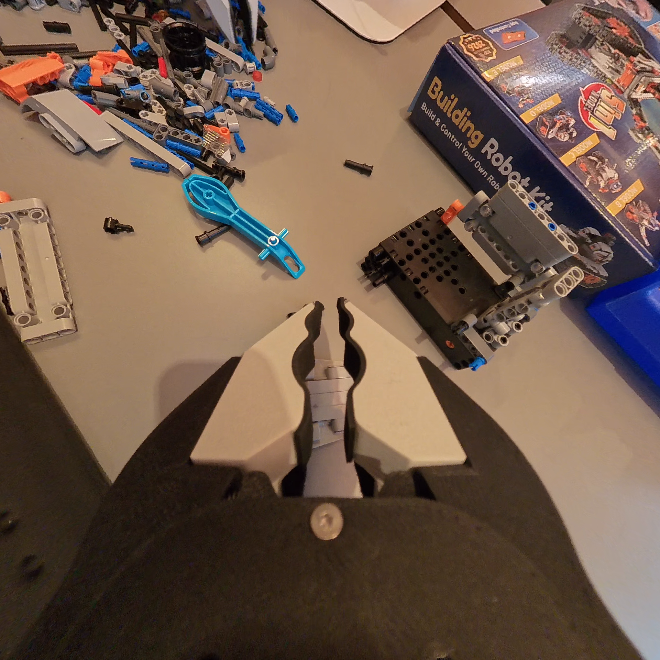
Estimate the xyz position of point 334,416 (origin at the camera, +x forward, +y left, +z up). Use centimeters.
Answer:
(16.9, -0.3, -5.3)

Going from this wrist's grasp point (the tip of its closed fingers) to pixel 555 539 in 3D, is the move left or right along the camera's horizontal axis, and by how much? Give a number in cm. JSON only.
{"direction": "right", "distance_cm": 4.1}

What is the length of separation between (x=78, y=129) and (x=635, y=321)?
1.329ft

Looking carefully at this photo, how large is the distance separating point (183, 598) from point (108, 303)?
0.179m

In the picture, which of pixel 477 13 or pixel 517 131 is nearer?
pixel 517 131

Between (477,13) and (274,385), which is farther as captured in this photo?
(477,13)

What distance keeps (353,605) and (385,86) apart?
14.35 inches

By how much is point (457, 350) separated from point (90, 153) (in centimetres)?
28.7

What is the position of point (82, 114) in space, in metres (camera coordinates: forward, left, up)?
(0.184, 0.165, 0.143)

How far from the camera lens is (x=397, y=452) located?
6.5 cm

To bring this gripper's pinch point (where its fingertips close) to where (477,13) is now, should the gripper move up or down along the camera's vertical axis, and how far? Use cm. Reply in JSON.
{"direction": "up", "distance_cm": 37.1}

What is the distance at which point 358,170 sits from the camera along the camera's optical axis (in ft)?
0.769

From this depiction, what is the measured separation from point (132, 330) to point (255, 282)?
7.9 centimetres

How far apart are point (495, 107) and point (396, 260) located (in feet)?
0.458

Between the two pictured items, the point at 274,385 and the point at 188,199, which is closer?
the point at 274,385

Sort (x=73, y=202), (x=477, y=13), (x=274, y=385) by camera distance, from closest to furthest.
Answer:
(x=274, y=385) → (x=73, y=202) → (x=477, y=13)

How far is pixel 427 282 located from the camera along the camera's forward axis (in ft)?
0.618

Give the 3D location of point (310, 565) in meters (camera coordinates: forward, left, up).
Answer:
(0.044, 0.003, -0.038)

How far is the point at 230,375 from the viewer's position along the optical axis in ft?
0.282

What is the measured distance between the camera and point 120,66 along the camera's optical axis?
206mm

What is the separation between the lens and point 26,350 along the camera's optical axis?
0.150m

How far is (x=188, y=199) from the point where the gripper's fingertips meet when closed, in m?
0.121

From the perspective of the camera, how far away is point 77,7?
0.218m

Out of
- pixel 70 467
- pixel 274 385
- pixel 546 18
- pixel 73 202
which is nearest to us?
pixel 274 385

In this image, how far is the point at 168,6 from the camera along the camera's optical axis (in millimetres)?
239

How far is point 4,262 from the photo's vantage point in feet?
0.510

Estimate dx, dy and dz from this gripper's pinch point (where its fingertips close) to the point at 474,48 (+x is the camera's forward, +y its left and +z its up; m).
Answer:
(0.058, -0.110, 0.200)
